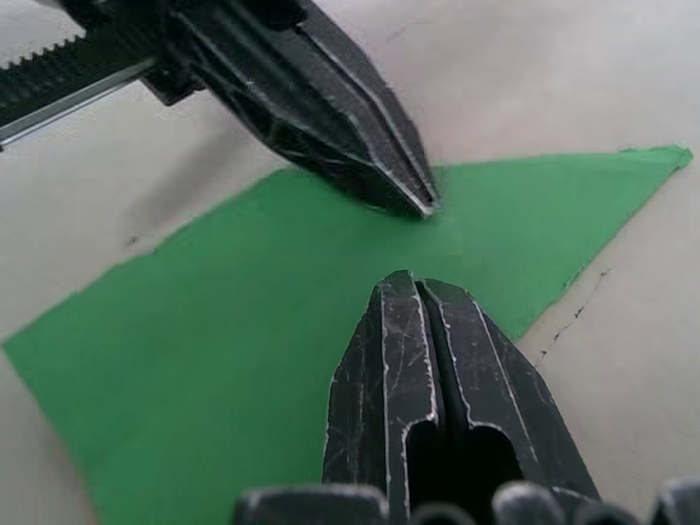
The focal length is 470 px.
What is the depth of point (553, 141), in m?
0.13
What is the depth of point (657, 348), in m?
0.09
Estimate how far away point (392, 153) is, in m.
0.11
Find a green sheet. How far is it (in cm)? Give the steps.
Location: (241, 296)
Endpoints: (72, 458), (590, 152)
Apparent size = sqrt((590 - 72)^2 + (458 - 152)^2) = 602 px
Physical size: about 13.5 cm
Distance from the camera = focal length * physical size / apparent size = 470 * 13.5 / 602 = 10.5 cm
